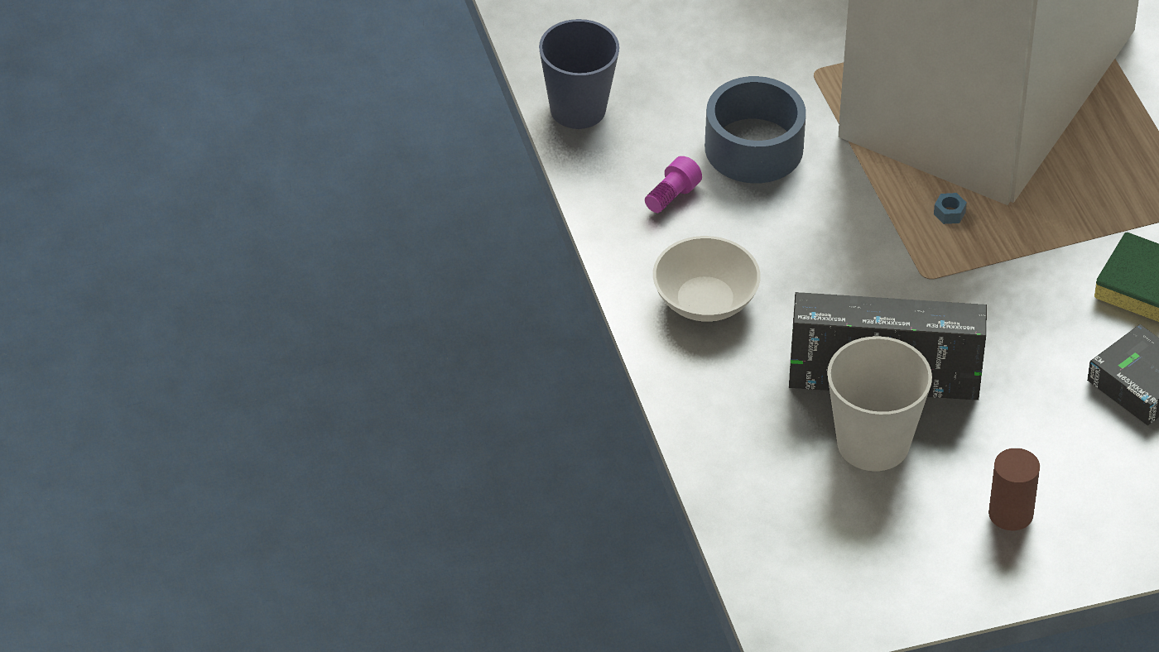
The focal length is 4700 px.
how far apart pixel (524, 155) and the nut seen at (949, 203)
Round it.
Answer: 1.2 metres
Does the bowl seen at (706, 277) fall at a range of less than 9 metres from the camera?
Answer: yes
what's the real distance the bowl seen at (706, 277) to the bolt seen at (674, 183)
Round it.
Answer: 0.1 metres
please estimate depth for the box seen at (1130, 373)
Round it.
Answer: 4.1 metres
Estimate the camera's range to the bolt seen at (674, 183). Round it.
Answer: 4.3 metres
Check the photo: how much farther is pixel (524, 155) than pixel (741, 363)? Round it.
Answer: 1.2 metres
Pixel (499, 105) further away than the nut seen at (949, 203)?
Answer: yes
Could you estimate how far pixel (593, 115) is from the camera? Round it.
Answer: 4.3 metres
